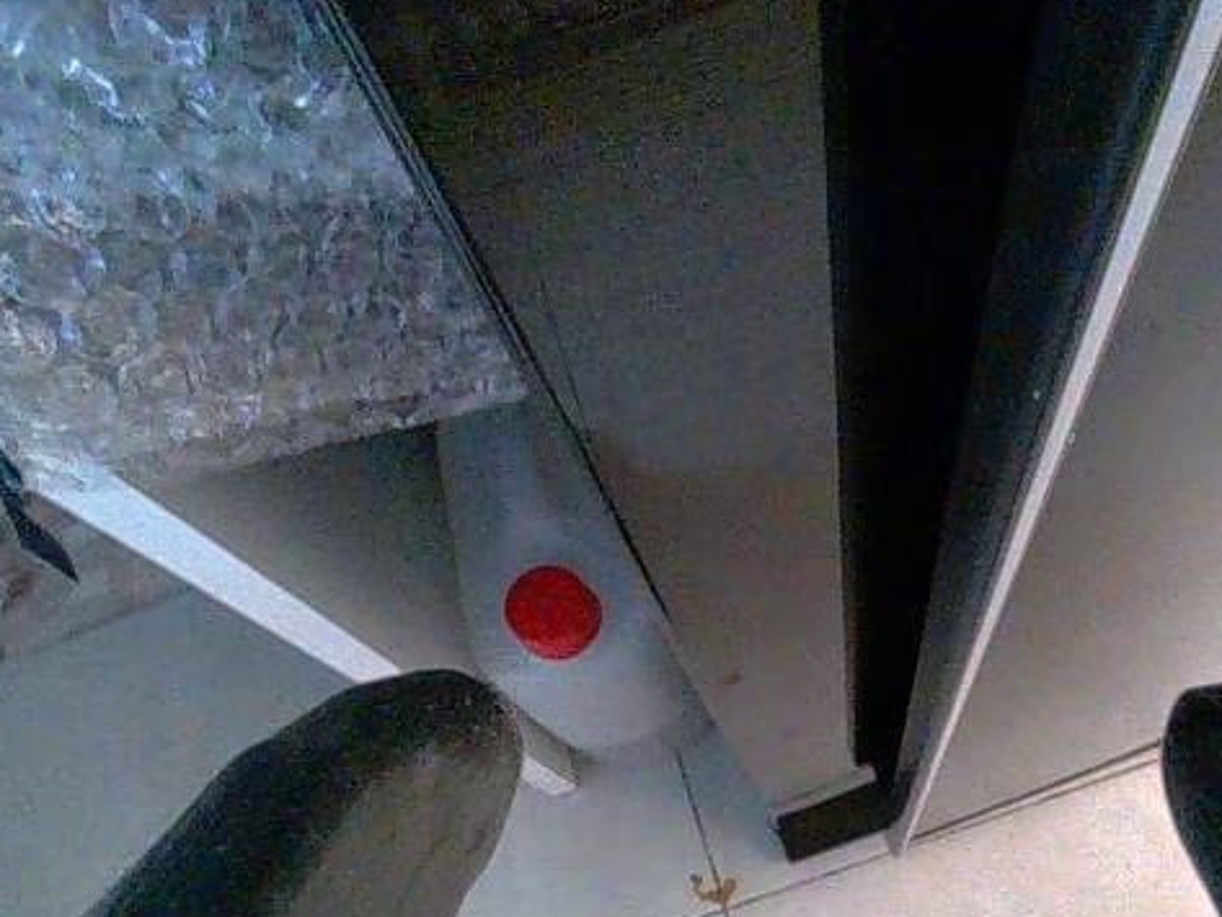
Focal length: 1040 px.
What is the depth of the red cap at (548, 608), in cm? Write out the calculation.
Actual span: about 4.7 cm
Edge pixels: (518, 579), (586, 646)
Span in the image = sqrt((586 - 518)^2 + (646 - 579)^2) = 95 px
Distance from the camera = focal length * actual span / span in the image = 1040 * 4.7 / 95 = 51.5 cm
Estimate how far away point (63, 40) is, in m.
0.139
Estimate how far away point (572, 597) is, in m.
0.513
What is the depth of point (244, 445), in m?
0.195
